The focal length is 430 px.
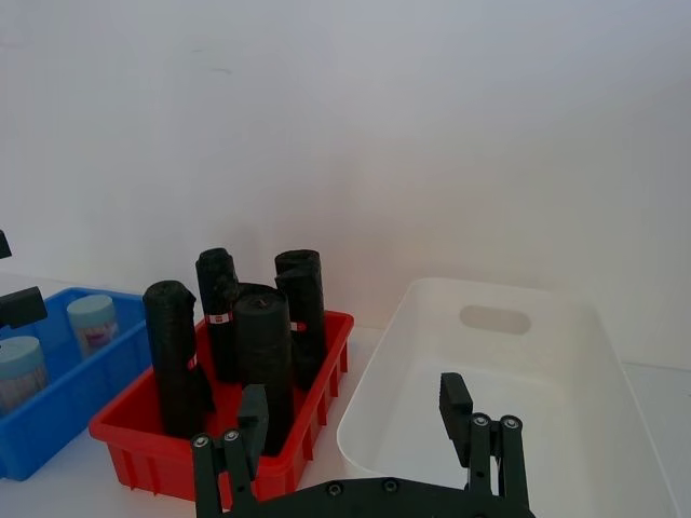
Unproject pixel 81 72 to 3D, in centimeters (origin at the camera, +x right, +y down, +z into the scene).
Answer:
(-37.6, -26.8, 60.4)

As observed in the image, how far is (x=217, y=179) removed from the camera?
0.611 m

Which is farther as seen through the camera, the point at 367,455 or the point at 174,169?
the point at 174,169

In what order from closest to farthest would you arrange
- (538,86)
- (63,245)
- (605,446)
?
(605,446), (538,86), (63,245)

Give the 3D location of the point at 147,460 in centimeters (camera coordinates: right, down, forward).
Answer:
(-16.1, 16.5, 34.6)

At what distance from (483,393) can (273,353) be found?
261mm

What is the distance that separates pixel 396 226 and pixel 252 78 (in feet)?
0.874

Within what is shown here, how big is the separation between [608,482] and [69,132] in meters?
0.795

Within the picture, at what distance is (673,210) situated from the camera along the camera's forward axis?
0.462 meters

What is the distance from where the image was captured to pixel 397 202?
1.801 feet

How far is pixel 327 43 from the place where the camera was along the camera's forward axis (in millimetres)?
501

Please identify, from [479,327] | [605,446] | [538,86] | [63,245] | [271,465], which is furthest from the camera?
[63,245]

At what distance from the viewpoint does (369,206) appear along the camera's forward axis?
1.844 ft

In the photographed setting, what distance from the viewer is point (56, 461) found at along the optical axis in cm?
40.1

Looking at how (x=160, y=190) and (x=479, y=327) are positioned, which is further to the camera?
(x=160, y=190)

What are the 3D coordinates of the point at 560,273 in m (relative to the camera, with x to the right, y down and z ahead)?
(0.268, 0.017, 0.522)

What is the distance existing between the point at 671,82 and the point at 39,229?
93.0 cm

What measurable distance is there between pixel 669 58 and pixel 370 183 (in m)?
0.332

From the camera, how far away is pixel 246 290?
37.3 cm

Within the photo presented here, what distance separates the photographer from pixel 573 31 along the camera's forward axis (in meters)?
0.430

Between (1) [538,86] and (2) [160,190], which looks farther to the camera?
(2) [160,190]

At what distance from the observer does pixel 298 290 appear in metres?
0.436

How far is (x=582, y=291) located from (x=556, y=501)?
262 millimetres
